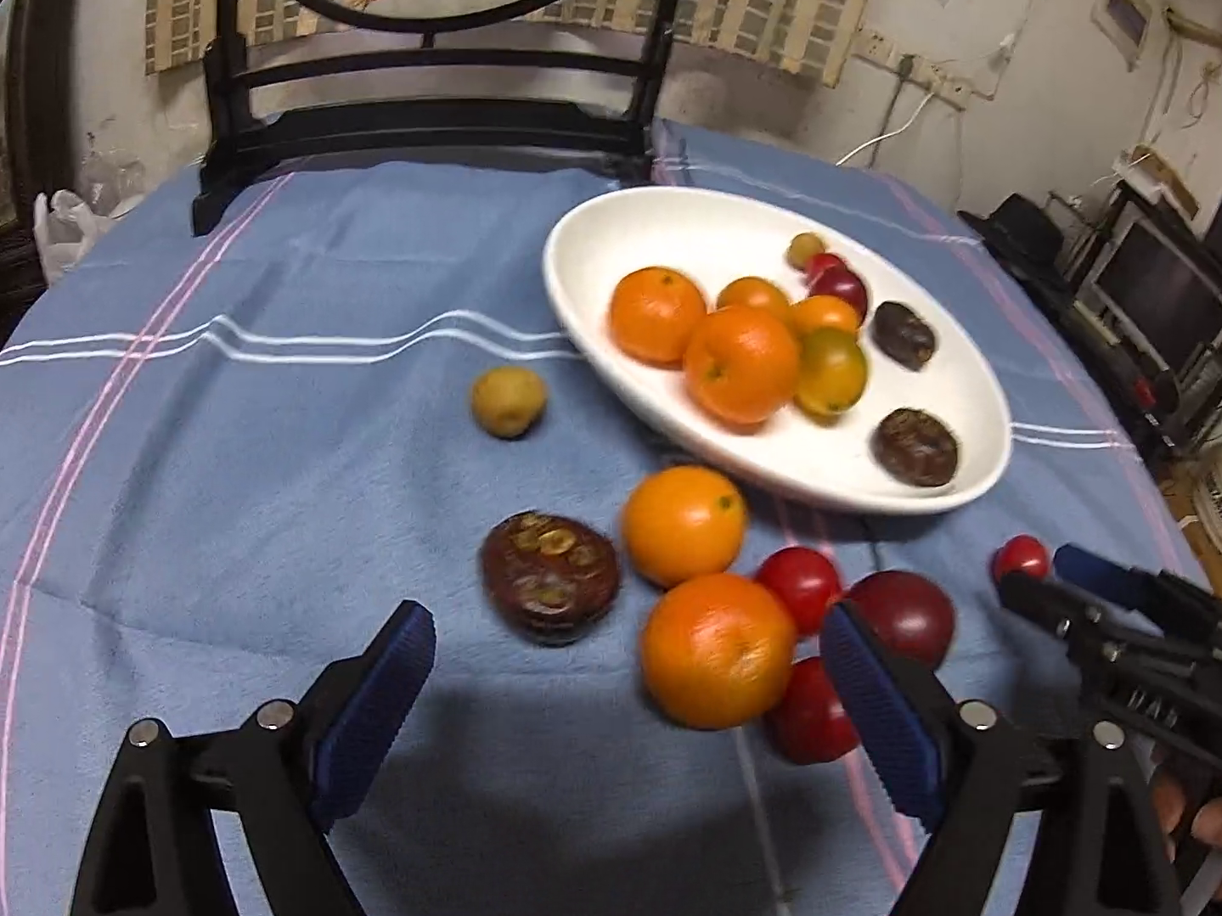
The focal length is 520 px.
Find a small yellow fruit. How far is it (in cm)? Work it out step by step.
Pixel: (509, 400)
Edges: (470, 402), (547, 402)
Apparent size = 547 - 470 = 77 px
Real size ≈ 2.8 cm
Distance from the camera = focal length × real size / apparent size = 520 × 2.8 / 77 = 18.9 cm
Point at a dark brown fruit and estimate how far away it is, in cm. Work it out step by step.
Pixel: (549, 576)
Edges: (483, 544), (612, 605)
Apparent size = √((612 - 483)² + (605 - 544)²) = 143 px
Real size ≈ 4.0 cm
Distance from the camera = focal length × real size / apparent size = 520 × 4.0 / 143 = 14.5 cm
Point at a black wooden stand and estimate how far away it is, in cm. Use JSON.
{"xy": [430, 114], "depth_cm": 30.8}
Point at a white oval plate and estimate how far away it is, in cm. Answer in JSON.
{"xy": [965, 385], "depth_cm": 25.6}
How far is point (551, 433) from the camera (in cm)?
19.8
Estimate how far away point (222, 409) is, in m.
0.17
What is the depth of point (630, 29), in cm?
67.8
